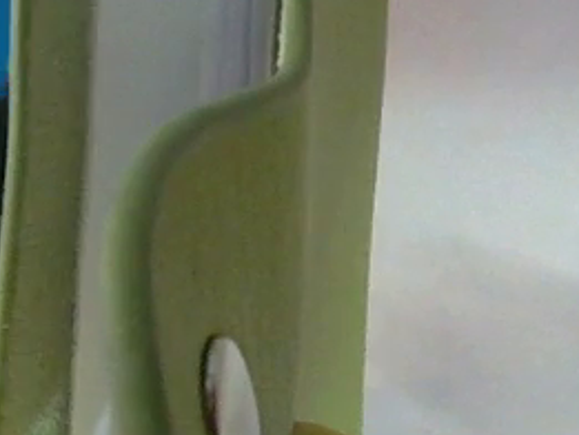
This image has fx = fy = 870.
1. Distance of the spot at pixel [506, 1] from the lens, in cm?
It's 29.1 cm away.
2. Distance of the spot at pixel [207, 249] from the lens, in cm?
It's 6.0 cm away.
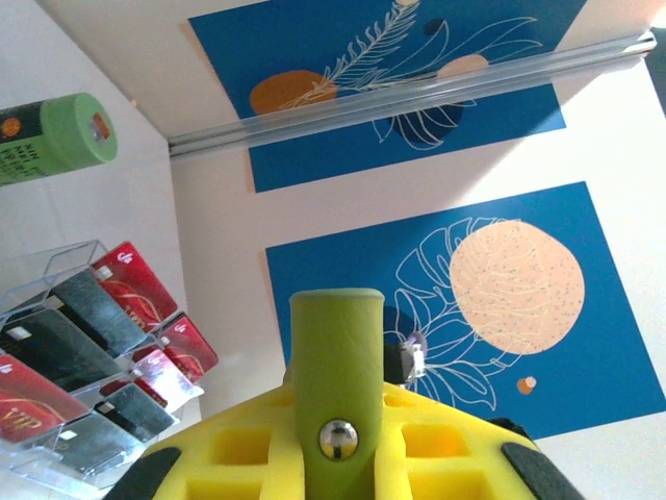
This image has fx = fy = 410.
3. Distance of the spot at pixel [378, 106] from the lens, in cm?
It's 80.8 cm away.
4. Distance of the spot at pixel [592, 194] from the lens, in cm?
It's 76.4 cm away.
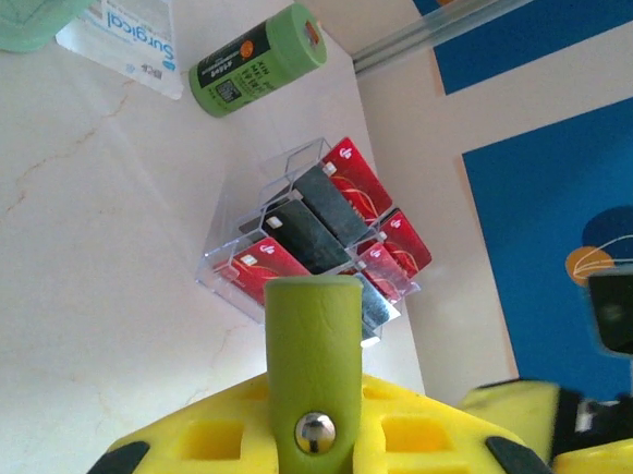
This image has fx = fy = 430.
5. Distance of the spot at pixel [491, 132] from the lens, in cm?
It's 71.3 cm away.
6. Distance of the spot at pixel [27, 215] from the lens, in cm?
It's 21.6 cm away.
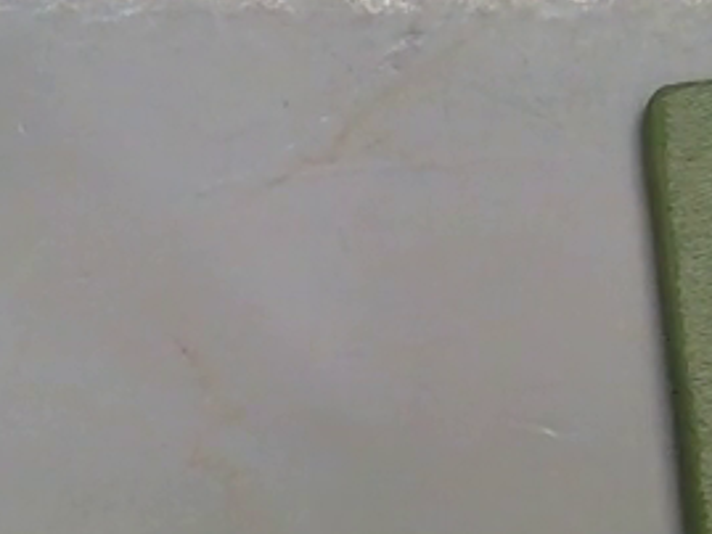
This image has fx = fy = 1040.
7. Distance of the spot at pixel [48, 218] from the lens, in cm?
It's 10.9 cm away.
8. Distance of the spot at pixel [657, 405] from the lens, in cm?
It's 11.0 cm away.
